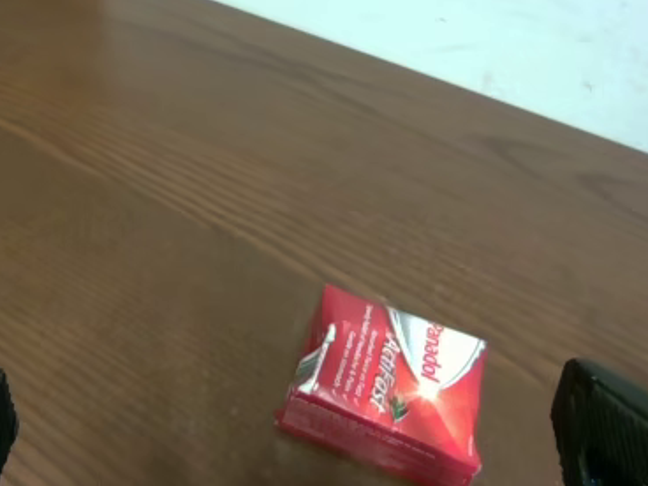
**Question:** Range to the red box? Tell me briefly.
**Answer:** Maybe 9.8 inches.

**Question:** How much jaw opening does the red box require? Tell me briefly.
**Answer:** Probably around 3.1 inches.

